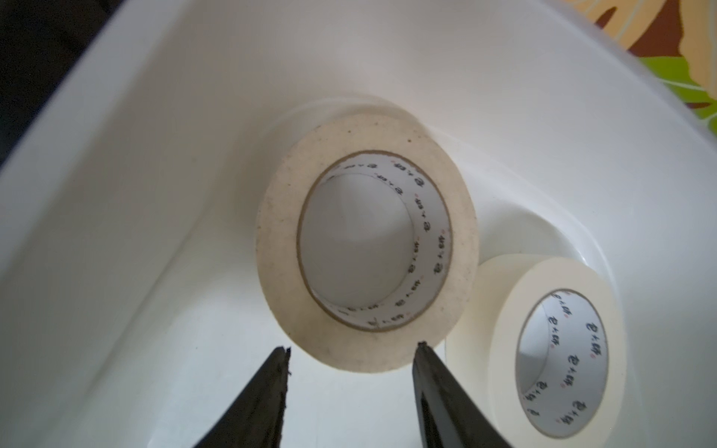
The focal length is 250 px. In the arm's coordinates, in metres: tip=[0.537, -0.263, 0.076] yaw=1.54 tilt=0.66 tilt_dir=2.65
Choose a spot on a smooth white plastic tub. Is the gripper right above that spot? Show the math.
Smooth white plastic tub: pixel (623, 192)
Spot straight below the gripper: (343, 346)
Gap right in the picture ≈ 0.167 m
Gap up in the picture ≈ 0.071 m
Picture right, in the arm's axes = (cos(yaw), sin(yaw)) = (cos(1.54), sin(1.54)) = (0.031, 1.000)
Picture up, in the arm's axes = (-sin(yaw), cos(yaw)) = (-1.000, 0.031)
Move = gap right × picture right + gap up × picture up = 0.167 × (0.031, 1.000) + 0.071 × (-1.000, 0.031) = (-0.066, 0.169) m
Goal = tip + move = (0.537, -0.263) + (-0.066, 0.169) = (0.471, -0.094) m
Length of the move = √((-0.066)² + 0.169²) = 0.181 m
Lined up (within 0.02 m)? 0.181 ≥ 0.02, so no
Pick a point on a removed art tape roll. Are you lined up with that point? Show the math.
Removed art tape roll: pixel (566, 338)
Spot straight below the gripper: (343, 346)
Gap right in the picture ≈ 0.176 m
Gap up in the picture ≈ -0.022 m (measured in the arm's xy plane; from this camera angle, the point appears above the landing spot)
Picture right, in the arm's axes = (cos(yaw), sin(yaw)) = (cos(1.54), sin(1.54)) = (0.031, 1.000)
Picture up, in the arm's axes = (-sin(yaw), cos(yaw)) = (-1.000, 0.031)
Move = gap right × picture right + gap up × picture up = 0.176 × (0.031, 1.000) + (-0.022) × (-1.000, 0.031) = (0.027, 0.175) m
Goal = tip + move = (0.537, -0.263) + (0.027, 0.175) = (0.564, -0.088) m
Length of the move = √(0.027² + 0.175²) = 0.177 m
Lined up (within 0.02 m)? 0.177 ≥ 0.02, so no
